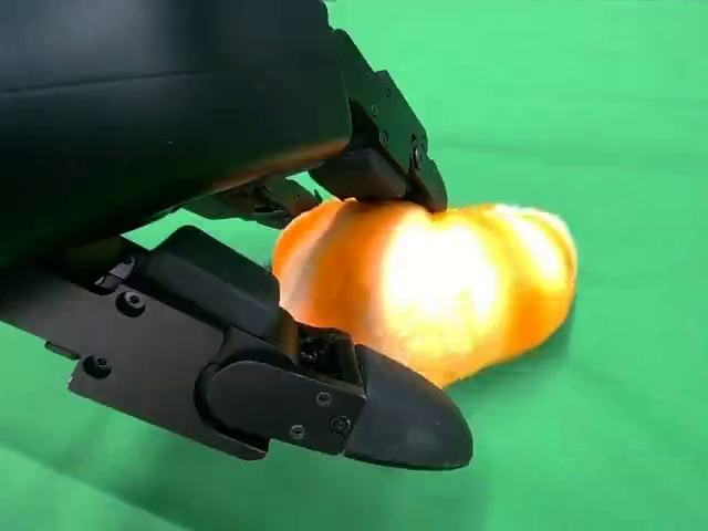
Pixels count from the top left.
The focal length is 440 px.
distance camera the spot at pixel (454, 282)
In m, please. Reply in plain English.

The distance from the camera to the spot at pixel (454, 282) is 0.13 meters.

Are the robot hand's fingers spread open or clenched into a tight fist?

Spread open

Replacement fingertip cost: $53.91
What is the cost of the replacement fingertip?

$53.91

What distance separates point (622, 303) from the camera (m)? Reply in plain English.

Seen from the camera, point (622, 303) lies at a depth of 0.16 meters.

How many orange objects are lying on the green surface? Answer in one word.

One

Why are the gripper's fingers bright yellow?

The gripper's fingers are not yellow; they are black.

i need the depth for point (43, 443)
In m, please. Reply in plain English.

Point (43, 443) appears at a camera distance of 0.15 meters.

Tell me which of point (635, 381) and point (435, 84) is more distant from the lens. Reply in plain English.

Ranking point (635, 381) and point (435, 84) by depth, the farther comes out as point (435, 84).

